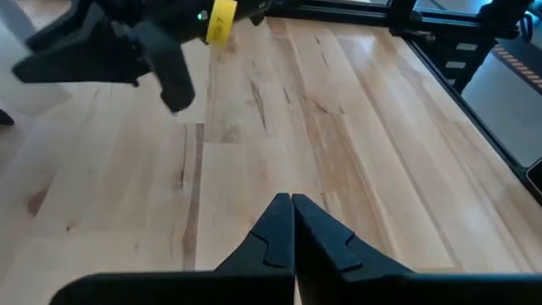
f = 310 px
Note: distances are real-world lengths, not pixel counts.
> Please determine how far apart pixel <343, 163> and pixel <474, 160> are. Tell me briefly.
It comes to 17.1 centimeters.
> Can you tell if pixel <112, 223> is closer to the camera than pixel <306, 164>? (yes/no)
Yes
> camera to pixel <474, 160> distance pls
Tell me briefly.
37.9 centimeters.
